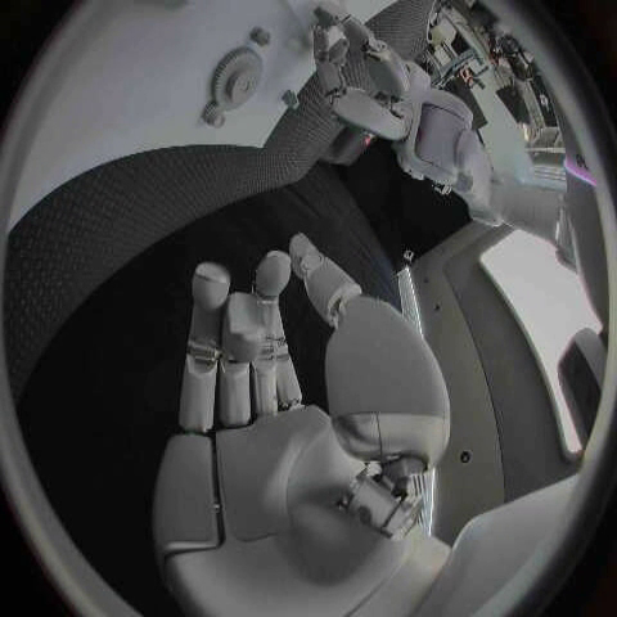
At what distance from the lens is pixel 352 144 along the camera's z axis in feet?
4.193

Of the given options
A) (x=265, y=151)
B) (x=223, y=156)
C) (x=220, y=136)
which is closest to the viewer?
(x=220, y=136)

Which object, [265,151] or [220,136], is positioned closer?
[220,136]

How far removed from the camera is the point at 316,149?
1.763 feet

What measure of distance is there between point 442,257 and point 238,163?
3.056 meters

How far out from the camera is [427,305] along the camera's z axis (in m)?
2.188

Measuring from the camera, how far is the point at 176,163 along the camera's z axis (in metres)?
0.150

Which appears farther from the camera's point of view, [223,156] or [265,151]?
[265,151]

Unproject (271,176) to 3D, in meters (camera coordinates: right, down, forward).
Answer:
(-0.093, -0.307, 0.448)

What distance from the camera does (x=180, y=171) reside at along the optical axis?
0.542 ft

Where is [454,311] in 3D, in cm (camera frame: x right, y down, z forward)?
(197.9, 4.5, 176.5)

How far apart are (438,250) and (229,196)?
3.163m

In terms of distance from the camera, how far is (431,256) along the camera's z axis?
2.387 meters

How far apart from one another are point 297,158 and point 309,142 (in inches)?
2.53

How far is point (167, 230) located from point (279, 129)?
259mm

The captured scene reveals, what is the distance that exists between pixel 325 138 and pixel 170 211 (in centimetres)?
53.9

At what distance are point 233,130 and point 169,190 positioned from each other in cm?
11.1

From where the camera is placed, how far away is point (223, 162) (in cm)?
22.9

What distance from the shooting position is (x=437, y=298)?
2.065 meters

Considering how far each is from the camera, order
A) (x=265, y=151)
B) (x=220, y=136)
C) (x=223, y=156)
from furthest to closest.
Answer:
1. (x=265, y=151)
2. (x=223, y=156)
3. (x=220, y=136)

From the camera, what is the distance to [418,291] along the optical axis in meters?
2.423

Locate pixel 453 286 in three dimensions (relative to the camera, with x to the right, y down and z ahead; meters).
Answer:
(2.104, -0.242, 1.895)

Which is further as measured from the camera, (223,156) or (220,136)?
(223,156)
